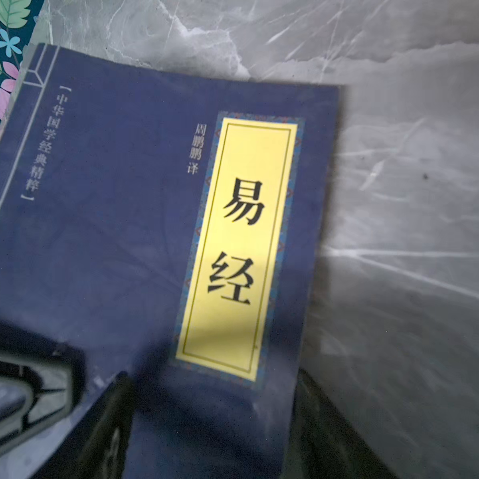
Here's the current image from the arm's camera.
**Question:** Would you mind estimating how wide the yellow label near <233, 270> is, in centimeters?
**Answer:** 2.6 cm

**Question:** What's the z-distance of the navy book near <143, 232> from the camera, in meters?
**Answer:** Its depth is about 0.101 m.

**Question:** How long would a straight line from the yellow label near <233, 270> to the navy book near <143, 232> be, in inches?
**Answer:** It's about 1.4 in.

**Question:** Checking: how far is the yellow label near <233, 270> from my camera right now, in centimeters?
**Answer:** 9.1 cm from the camera.

